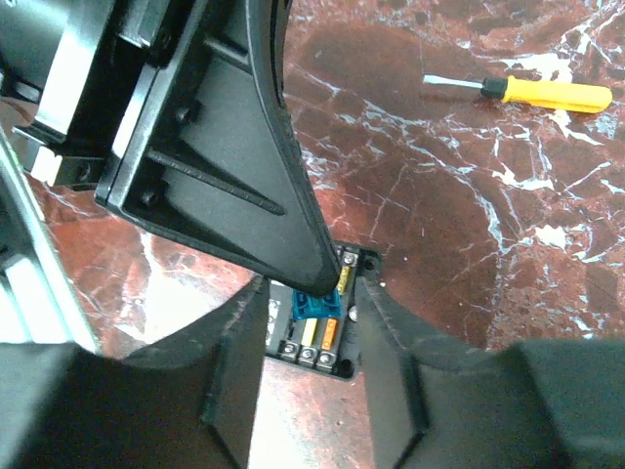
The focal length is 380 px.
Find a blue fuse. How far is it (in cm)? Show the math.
Pixel: (309, 307)
Opposite edges: (293, 305), (340, 304)
Size in the image = sqrt((340 - 293)^2 + (305 - 304)^2) = 47 px
Physical size ≈ 1.9 cm
Depth = focal length * physical size / size in the image = 380 * 1.9 / 47 = 15.4 cm
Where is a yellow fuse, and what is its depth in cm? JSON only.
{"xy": [307, 336], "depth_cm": 24.1}
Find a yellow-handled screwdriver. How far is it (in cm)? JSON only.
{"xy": [554, 95], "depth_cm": 27.4}
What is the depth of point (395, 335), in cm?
8.5
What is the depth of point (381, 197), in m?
0.29
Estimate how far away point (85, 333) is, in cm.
29.7
